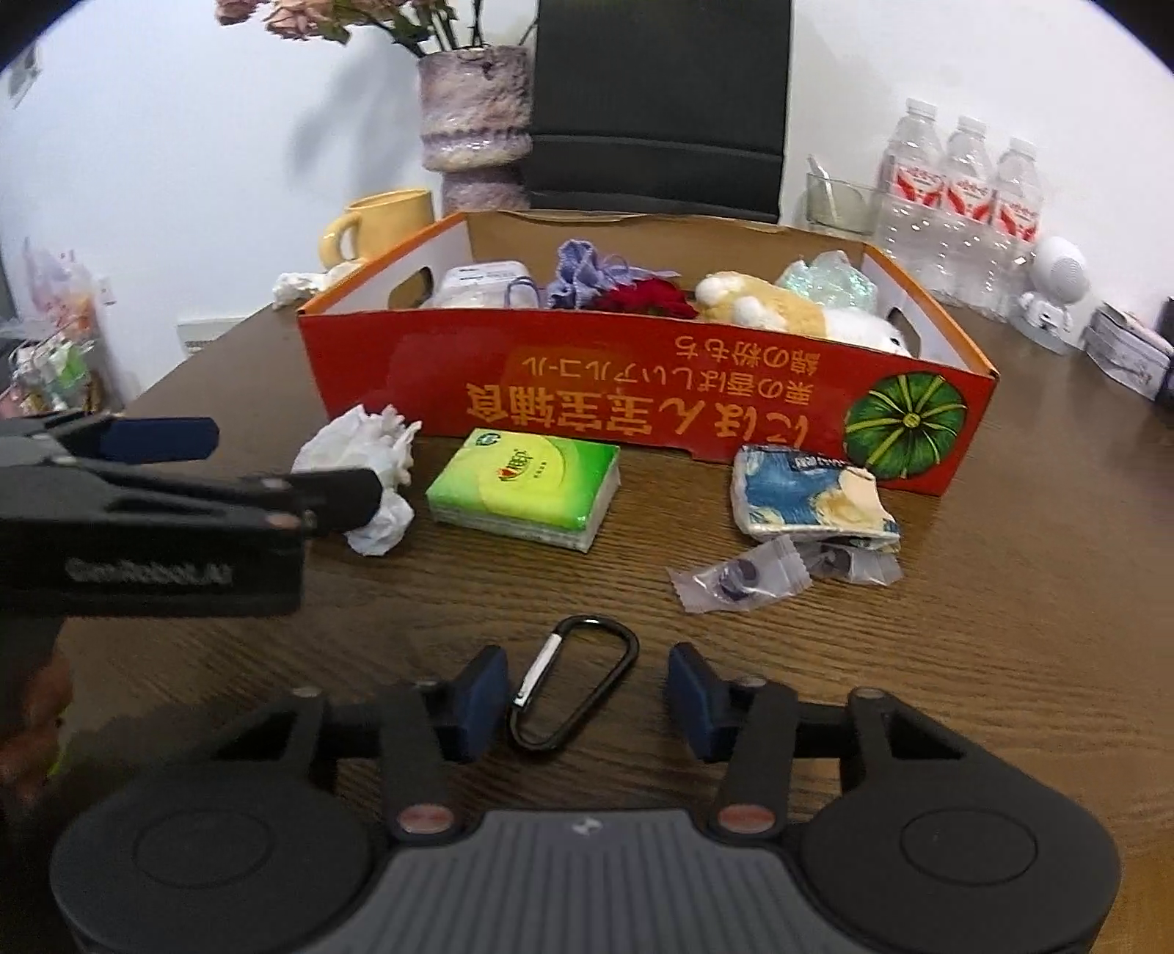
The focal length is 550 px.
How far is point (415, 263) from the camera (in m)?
0.33
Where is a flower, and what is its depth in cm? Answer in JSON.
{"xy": [650, 296], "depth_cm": 28.9}
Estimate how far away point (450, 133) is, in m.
0.46
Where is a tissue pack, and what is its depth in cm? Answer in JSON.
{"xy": [536, 488], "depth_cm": 20.5}
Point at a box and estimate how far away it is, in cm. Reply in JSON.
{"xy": [703, 389], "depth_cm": 22.1}
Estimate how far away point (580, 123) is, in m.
0.43
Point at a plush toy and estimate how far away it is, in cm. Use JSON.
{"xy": [739, 299], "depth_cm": 26.2}
